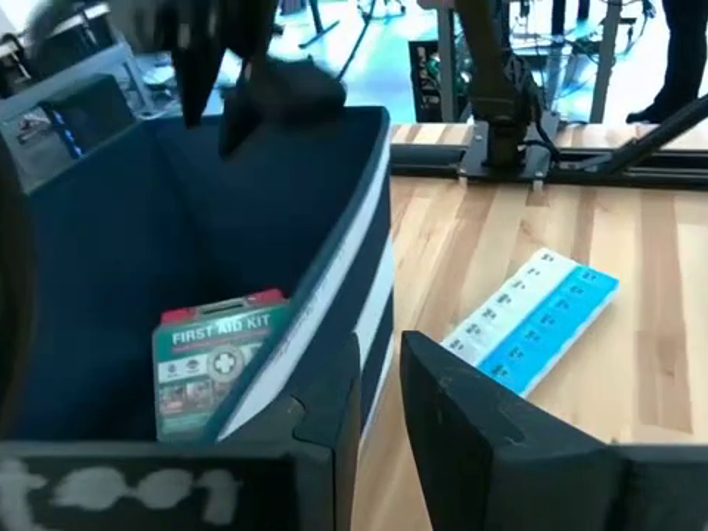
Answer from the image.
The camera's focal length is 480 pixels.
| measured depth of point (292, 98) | 289 mm |
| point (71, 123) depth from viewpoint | 3013 mm |
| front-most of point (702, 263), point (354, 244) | point (354, 244) |
